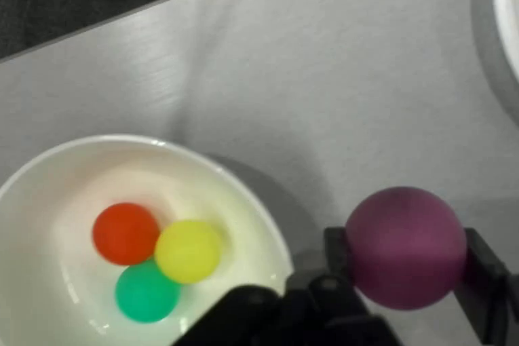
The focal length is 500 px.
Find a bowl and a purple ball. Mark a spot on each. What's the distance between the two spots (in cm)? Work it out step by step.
Bowl: pixel (28, 270), depth ~ 30.4 cm
Purple ball: pixel (407, 247), depth ~ 14.7 cm
Difference in the image plane ~ 20.1 cm
Depth difference = 30.4 - 14.7 = 15.7 cm
Total distance = sqrt(difference in the image plane**2 + depth difference**2) = sqrt(20.1**2 + 15.7**2) = 25.5 cm
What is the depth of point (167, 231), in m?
0.307
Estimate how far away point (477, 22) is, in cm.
30.1
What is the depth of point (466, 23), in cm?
30.2
